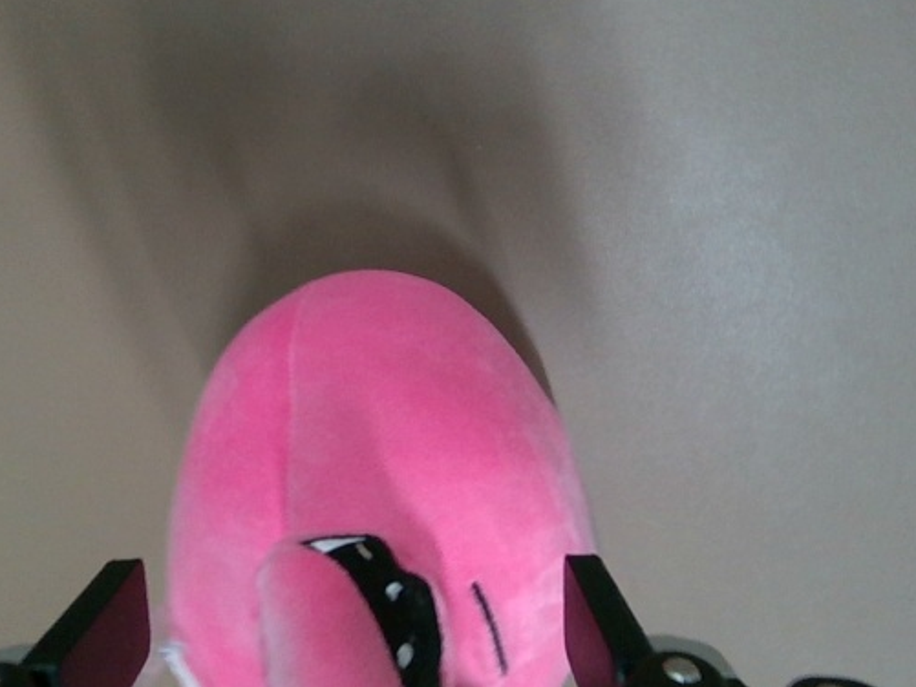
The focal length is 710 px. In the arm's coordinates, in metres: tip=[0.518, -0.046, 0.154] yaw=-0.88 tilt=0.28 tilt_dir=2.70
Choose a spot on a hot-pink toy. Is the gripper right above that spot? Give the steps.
Hot-pink toy: at (381, 514)
Going straight down, the gripper lands at: (356, 569)
Error right in the image ≈ 0.000 m
Error up in the image ≈ 0.001 m
Image right, in the arm's axes = (cos(yaw), sin(yaw)) = (cos(-0.88), sin(-0.88)) = (0.637, -0.771)
Image up, in the arm's axes = (-sin(yaw), cos(yaw)) = (0.771, 0.637)
Move = error right × image right + error up × image up = 0.000 × (0.637, -0.771) + 0.001 × (0.771, 0.637) = (0.001, 0.001) m
New position = tip + move = (0.518, -0.046) + (0.001, 0.001) = (0.519, -0.045) m
Length of the move = √(0.001² + 0.001²) = 0.001 m
Lined up (within 0.02 m)? 0.001 < 0.02, so yes
